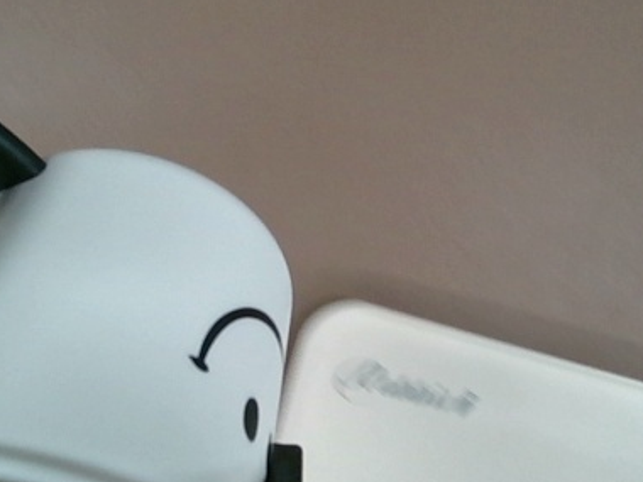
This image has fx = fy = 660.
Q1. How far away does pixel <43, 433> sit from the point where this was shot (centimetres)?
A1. 9.8

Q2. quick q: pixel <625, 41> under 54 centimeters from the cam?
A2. Yes.

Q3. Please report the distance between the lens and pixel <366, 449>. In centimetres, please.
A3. 41.2

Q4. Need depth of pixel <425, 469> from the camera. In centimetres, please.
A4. 41.5

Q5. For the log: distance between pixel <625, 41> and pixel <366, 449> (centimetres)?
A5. 30.0

